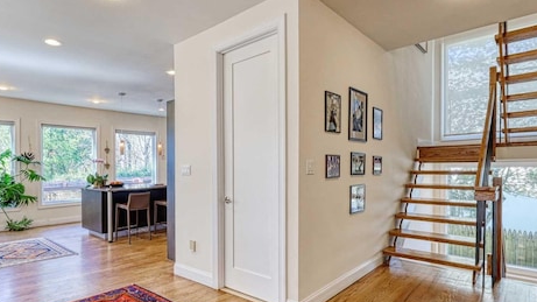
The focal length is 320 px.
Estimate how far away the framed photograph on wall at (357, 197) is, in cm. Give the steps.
Endpoints: (357, 184), (357, 213)
Real size ≈ 30.8 cm
Apparent size = 213 - 184 = 29 px
Depth = focal length · real size / apparent size = 320 · 30.8 / 29 = 339.9 cm
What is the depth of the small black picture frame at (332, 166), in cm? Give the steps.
Endpoints: (333, 154), (332, 178)
Real size ≈ 22.2 cm
Apparent size = √((333 - 332)² + (178 - 154)²) = 24 px
Depth = focal length · real size / apparent size = 320 · 22.2 / 24 = 296.0 cm
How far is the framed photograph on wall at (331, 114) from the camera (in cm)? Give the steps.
Endpoints: (332, 92), (332, 133)
Real size ≈ 36.9 cm
Apparent size = 133 - 92 = 41 px
Depth = focal length · real size / apparent size = 320 · 36.9 / 41 = 288.0 cm
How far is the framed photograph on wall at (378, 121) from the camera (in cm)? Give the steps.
Endpoints: (377, 107), (377, 140)
Real size ≈ 37.9 cm
Apparent size = 140 - 107 = 33 px
Depth = focal length · real size / apparent size = 320 · 37.9 / 33 = 367.5 cm
